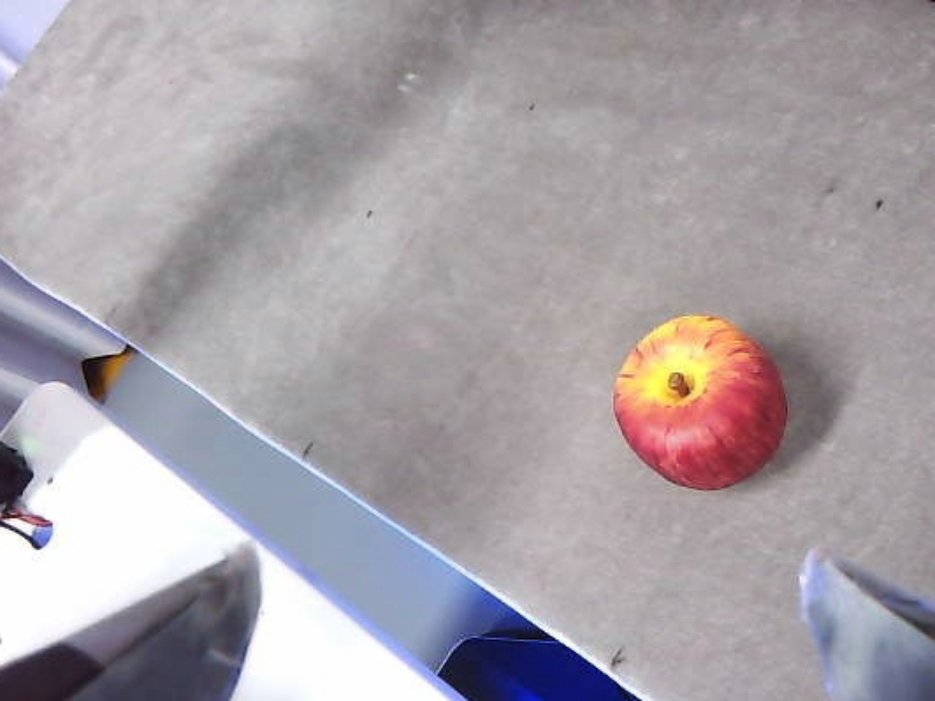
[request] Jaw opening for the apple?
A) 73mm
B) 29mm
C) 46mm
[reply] A)
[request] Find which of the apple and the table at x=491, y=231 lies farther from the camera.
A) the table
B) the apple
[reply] A)
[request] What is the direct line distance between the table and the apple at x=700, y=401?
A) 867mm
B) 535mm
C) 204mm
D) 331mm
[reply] C)
